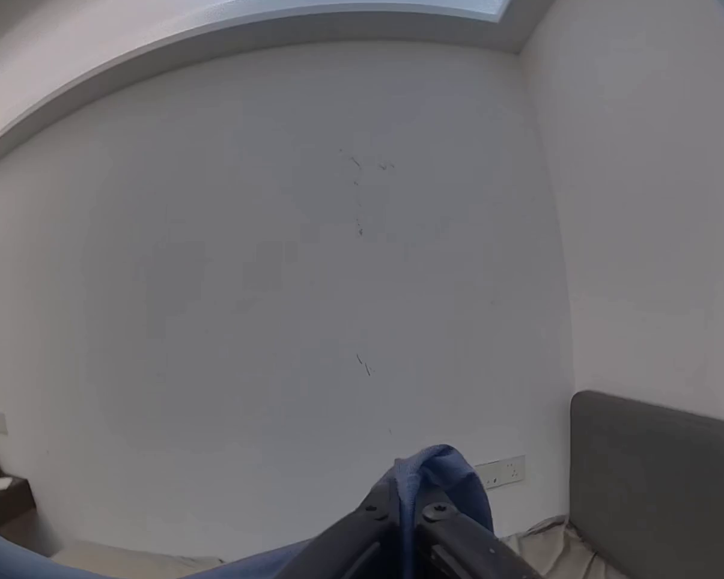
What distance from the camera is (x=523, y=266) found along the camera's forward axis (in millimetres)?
994

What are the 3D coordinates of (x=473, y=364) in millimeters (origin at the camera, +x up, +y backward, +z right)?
(-218, -952, 328)

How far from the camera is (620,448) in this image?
62.0 cm

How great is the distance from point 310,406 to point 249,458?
262 millimetres

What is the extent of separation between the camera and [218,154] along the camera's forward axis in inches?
41.79

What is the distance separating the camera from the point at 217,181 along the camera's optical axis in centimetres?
104.6

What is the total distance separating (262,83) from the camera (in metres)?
1.10

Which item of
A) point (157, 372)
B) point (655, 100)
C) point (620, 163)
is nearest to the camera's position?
point (655, 100)

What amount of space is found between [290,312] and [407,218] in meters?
0.44

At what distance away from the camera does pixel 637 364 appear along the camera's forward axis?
2.148 ft

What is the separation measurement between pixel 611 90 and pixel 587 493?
1.19 meters

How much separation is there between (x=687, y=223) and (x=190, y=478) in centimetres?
151.7

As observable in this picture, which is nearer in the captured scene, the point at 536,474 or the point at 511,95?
the point at 536,474

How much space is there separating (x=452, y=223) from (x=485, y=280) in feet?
0.66

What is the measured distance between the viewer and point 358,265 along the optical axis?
3.278 ft

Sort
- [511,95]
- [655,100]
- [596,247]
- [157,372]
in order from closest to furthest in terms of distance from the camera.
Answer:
[655,100], [596,247], [157,372], [511,95]

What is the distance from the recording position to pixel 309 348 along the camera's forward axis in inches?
38.07

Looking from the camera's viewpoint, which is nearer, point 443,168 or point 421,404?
point 421,404

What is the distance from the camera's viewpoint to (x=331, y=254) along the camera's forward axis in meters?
1.00

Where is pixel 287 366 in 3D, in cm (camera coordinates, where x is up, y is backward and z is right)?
(-21.7, -96.1, -21.9)

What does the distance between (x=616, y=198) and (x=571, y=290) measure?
0.36 metres

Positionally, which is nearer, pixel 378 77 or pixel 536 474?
pixel 536 474

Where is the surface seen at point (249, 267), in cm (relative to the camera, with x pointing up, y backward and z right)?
(7.1, -100.4, -33.8)
